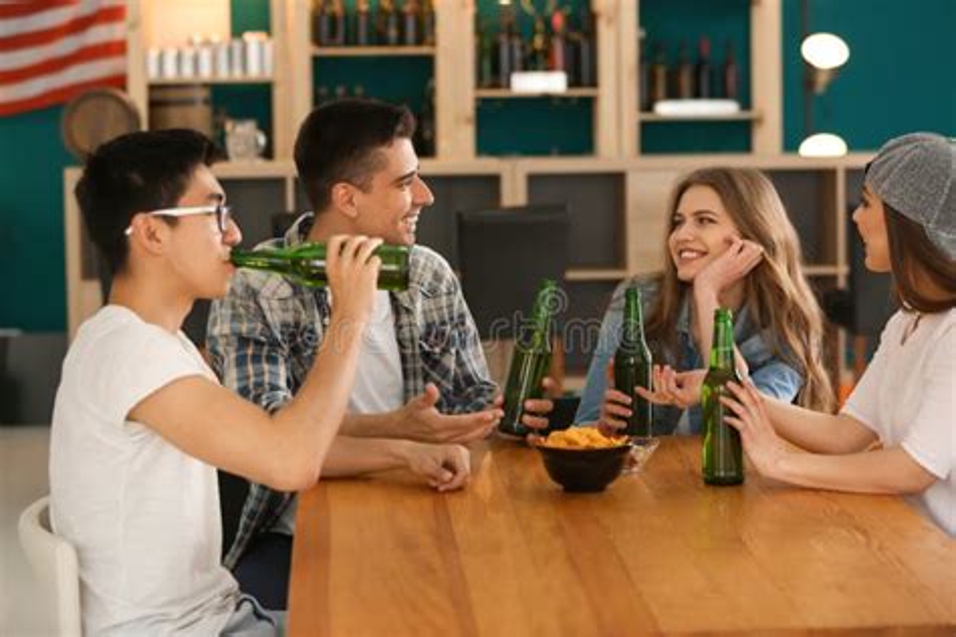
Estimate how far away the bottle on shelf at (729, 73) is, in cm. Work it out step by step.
Endpoints: (729, 40), (731, 99)
Physical span: about 28.1 cm
Span in pixels = sqrt((731 - 729)^2 + (99 - 40)^2) = 59 px
Focal length: about 1760 px
Distance from the camera = focal length * physical span / span in pixels = 1760 * 28.1 / 59 = 838.2 cm
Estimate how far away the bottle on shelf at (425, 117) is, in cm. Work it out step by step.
Endpoints: (427, 79), (427, 157)
Physical span: about 36.1 cm
Span in pixels = 157 - 79 = 78 px
Distance from the camera = focal length * physical span / span in pixels = 1760 * 36.1 / 78 = 814.6 cm
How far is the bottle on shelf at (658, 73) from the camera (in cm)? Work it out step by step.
Endpoints: (659, 43), (660, 100)
Physical span: about 27.4 cm
Span in pixels = sqrt((660 - 659)^2 + (100 - 43)^2) = 57 px
Distance from the camera = focal length * physical span / span in pixels = 1760 * 27.4 / 57 = 846.0 cm
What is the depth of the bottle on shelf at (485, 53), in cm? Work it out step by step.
Endpoints: (484, 20), (483, 88)
Physical span: about 31.2 cm
Span in pixels = sqrt((484 - 483)^2 + (88 - 20)^2) = 68 px
Distance from the camera = focal length * physical span / span in pixels = 1760 * 31.2 / 68 = 807.5 cm
